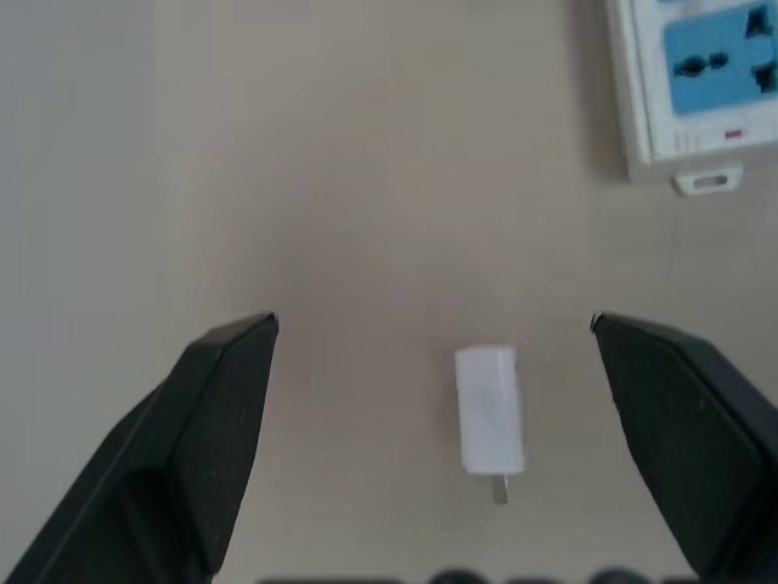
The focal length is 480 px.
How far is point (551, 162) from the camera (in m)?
0.199
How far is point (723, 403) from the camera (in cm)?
6.4
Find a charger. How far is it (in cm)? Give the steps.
Location: (489, 406)
Edges: (460, 426), (521, 422)
Size in pixels = √((521 − 460)² + (426 − 422)²) = 61 px
Real size ≈ 2.2 cm
Distance from the camera = focal length × real size ÷ size in pixels = 480 × 2.2 ÷ 61 = 17.3 cm
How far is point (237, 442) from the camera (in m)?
0.078
